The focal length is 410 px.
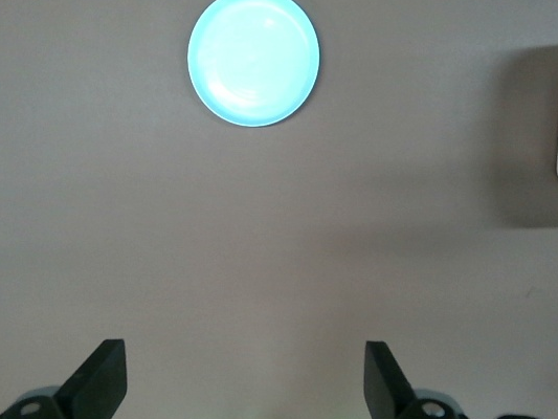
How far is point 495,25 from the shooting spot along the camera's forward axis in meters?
0.56

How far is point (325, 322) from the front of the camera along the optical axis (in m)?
0.66

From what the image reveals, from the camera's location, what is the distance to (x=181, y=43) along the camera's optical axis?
583 mm

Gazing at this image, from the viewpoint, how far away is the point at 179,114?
0.60m

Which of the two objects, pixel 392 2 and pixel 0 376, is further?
pixel 0 376

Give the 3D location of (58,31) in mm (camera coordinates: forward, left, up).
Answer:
(587, 326, 262)

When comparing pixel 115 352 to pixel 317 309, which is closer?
pixel 115 352

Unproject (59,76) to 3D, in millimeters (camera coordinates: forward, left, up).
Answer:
(600, 331, 199)

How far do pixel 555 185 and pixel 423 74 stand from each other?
0.838 feet

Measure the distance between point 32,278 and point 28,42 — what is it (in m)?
0.37

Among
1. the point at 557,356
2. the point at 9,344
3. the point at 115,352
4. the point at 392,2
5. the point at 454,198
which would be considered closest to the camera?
the point at 115,352

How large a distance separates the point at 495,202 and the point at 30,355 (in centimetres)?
80.9

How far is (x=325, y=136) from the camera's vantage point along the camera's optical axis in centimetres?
60.0

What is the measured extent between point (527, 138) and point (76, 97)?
26.25 inches

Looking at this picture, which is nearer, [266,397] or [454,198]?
[454,198]

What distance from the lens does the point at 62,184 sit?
2.074ft

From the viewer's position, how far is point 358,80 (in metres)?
0.58

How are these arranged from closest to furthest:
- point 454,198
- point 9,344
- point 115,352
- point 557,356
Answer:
1. point 115,352
2. point 454,198
3. point 557,356
4. point 9,344

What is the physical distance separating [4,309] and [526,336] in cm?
86.5

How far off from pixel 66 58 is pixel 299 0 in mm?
353

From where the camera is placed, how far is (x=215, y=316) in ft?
2.18

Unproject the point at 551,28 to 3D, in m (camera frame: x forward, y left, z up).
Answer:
(0.558, -0.371, 0.246)

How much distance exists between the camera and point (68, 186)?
63.3cm
